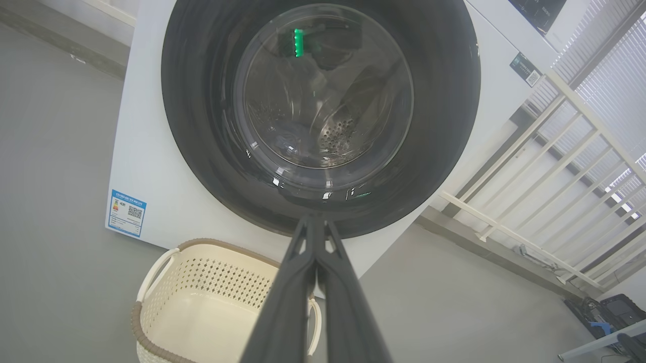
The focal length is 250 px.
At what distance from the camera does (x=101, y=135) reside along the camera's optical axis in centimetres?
67.6

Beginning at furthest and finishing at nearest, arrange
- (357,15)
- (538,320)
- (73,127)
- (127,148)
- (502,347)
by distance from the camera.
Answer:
(538,320) → (502,347) → (73,127) → (127,148) → (357,15)

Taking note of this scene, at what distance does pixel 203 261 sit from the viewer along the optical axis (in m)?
0.47

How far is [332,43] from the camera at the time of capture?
351 millimetres

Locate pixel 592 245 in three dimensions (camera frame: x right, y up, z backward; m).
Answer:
(1.500, -0.384, -1.289)

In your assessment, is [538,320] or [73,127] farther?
[538,320]

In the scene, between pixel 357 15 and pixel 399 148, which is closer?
pixel 357 15

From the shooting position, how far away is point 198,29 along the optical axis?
302 mm

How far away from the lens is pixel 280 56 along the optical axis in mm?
360

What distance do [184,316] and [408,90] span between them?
565mm

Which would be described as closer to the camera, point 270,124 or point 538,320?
point 270,124

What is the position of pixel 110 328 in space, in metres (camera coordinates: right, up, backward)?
(-0.347, -0.246, -0.376)

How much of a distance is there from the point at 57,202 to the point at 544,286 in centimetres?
205.4

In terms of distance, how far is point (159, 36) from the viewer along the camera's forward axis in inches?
13.00

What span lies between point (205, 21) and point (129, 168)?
0.29 m

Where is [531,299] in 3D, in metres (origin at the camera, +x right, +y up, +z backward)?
(1.103, -0.650, -1.250)

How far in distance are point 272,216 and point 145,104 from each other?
271 millimetres

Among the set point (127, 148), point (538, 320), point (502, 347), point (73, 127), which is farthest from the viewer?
point (538, 320)

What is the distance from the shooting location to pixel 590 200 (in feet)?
3.85

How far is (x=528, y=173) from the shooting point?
115.7 centimetres

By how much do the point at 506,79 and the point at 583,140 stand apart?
43.22 inches

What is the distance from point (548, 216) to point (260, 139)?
155.4 centimetres

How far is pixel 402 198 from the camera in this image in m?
0.43
